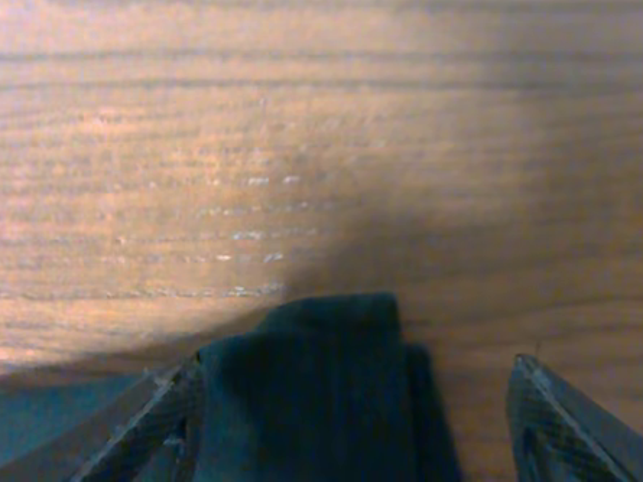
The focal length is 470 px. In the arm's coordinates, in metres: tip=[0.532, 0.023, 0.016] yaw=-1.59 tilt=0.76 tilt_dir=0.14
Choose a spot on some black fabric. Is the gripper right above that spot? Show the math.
Black fabric: pixel (324, 409)
Going straight down, the gripper lands at: (368, 389)
Gap right in the picture ≈ -0.011 m
Gap up in the picture ≈ -0.005 m
Picture right, in the arm's axes = (cos(yaw), sin(yaw)) = (cos(-1.59), sin(-1.59)) = (-0.019, -1.000)
Picture up, in the arm's axes = (-sin(yaw), cos(yaw)) = (1.000, -0.019)
Move = gap right × picture right + gap up × picture up = -0.011 × (-0.019, -1.000) + (-0.005) × (1.000, -0.019) = (-0.005, 0.011) m
Target = tip + move = (0.532, 0.023) + (-0.005, 0.011) = (0.527, 0.034) m
Distance to move = √((-0.005)² + 0.011²) = 0.012 m
Lined up (within 0.02 m)? 0.012 < 0.02, so yes
